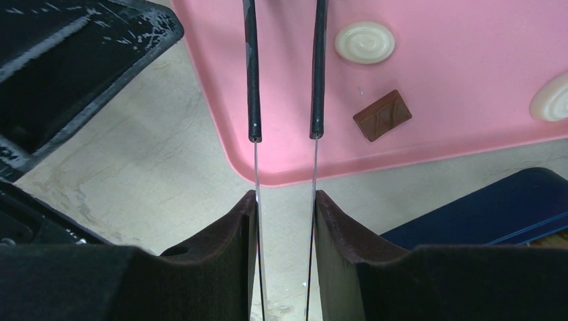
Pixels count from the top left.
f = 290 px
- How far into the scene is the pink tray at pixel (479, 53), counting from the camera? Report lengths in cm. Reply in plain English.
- Roughly 18.9 cm from the viewpoint.
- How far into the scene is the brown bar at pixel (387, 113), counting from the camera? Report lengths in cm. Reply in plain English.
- Roughly 19.7 cm from the viewpoint.
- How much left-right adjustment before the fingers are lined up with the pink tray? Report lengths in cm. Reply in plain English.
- Best guess: 12.7 cm right.
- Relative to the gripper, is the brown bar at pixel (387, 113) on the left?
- no
